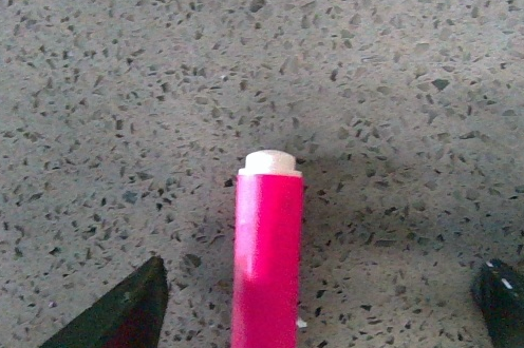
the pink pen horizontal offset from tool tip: left 0.011 m
